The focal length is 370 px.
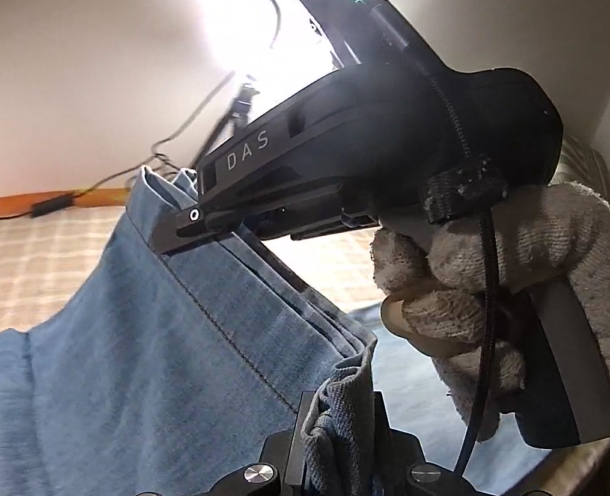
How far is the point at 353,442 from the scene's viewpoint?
0.258ft

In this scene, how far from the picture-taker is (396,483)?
0.070 metres

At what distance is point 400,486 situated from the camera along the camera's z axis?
6.9 cm

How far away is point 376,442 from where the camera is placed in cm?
8.6

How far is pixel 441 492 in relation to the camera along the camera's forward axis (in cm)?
6.1

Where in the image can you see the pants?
(121, 377)
